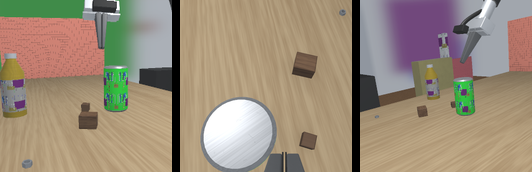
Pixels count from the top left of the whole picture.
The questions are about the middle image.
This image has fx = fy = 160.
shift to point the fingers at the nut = 0.135 metres right, 0.156 metres up
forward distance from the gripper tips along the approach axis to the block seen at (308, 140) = 0.141 metres
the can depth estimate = 0.140 metres
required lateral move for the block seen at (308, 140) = right
